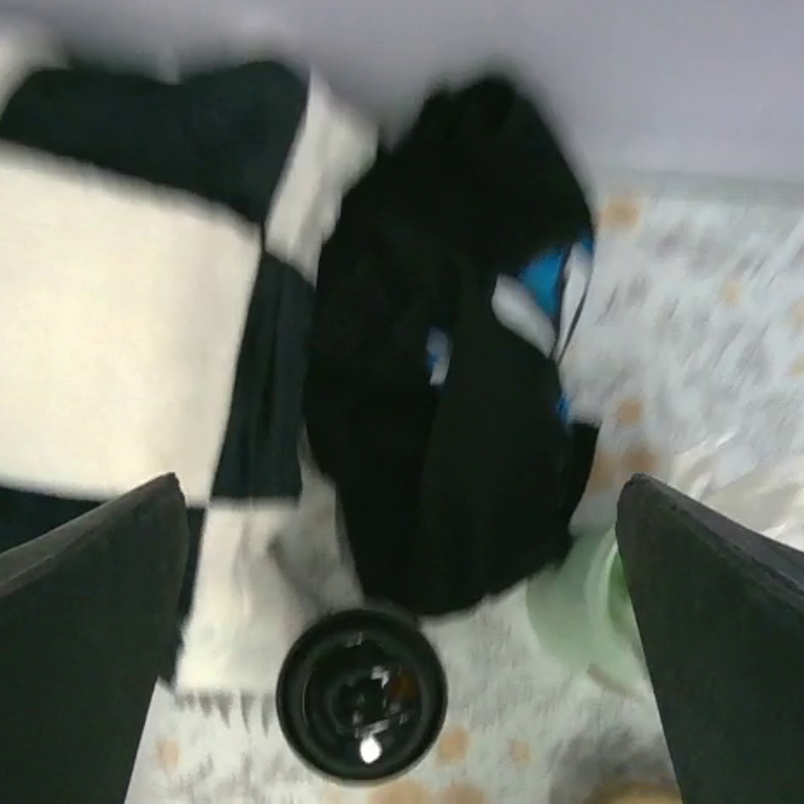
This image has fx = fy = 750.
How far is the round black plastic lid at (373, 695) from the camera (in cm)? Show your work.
Actual size ≈ 8.7 cm
Edge pixels: (277, 695), (446, 695)
Apparent size = 446 − 277 = 169 px
Depth = focal length × actual size ÷ apparent size = 750 × 8.7 ÷ 169 = 38.6 cm
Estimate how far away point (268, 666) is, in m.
0.470
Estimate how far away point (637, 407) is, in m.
0.566
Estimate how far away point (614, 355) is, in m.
0.574
